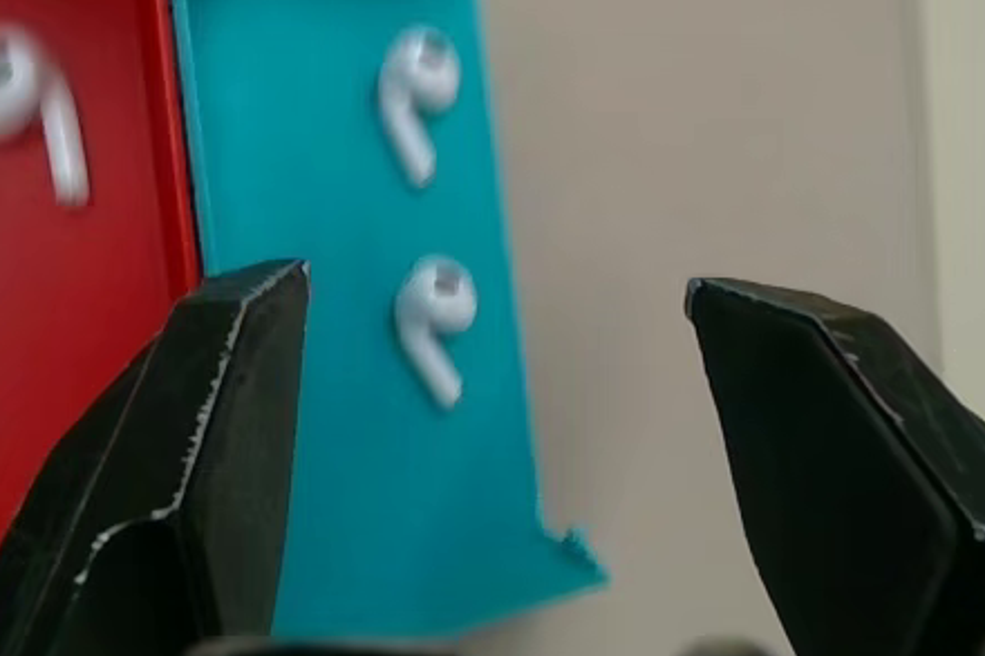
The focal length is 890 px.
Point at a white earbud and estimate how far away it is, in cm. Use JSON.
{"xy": [10, 83], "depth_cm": 16.3}
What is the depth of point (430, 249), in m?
0.198
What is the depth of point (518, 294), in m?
0.211
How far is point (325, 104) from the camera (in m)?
0.189
